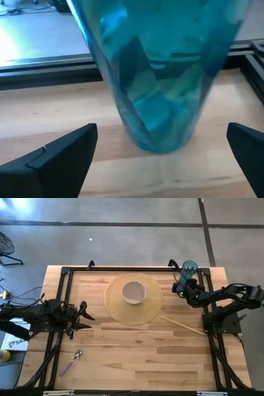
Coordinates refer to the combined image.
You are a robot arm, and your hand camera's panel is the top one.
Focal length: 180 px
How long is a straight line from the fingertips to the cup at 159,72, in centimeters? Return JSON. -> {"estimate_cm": 4.2}
